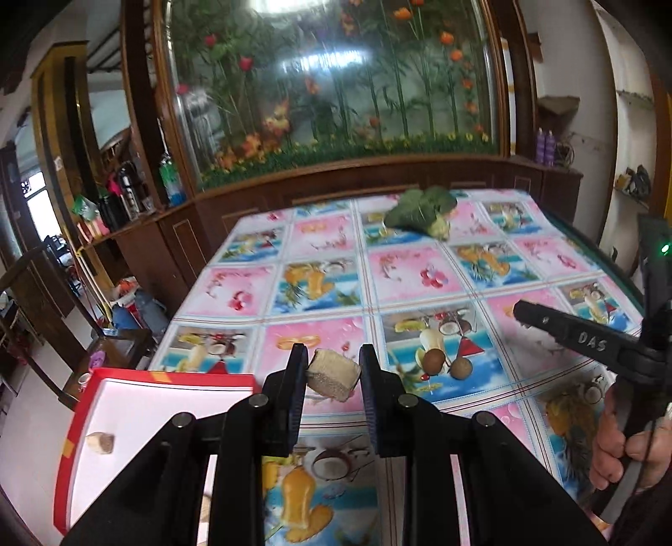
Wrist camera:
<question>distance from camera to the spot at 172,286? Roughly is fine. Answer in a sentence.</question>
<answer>The distance from the camera to the spot at 172,286 is 140 centimetres.</answer>
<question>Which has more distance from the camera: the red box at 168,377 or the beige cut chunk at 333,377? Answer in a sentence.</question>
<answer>Of the beige cut chunk at 333,377 and the red box at 168,377, the more remote from the camera is the red box.</answer>
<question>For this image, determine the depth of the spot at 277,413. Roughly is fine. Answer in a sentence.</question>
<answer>Looking through the camera, the spot at 277,413 is about 8 centimetres away.</answer>
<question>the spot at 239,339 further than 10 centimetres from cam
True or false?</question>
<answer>True.</answer>
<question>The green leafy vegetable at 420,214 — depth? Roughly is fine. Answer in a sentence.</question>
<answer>Measured from the camera, the green leafy vegetable at 420,214 is 44 centimetres away.</answer>
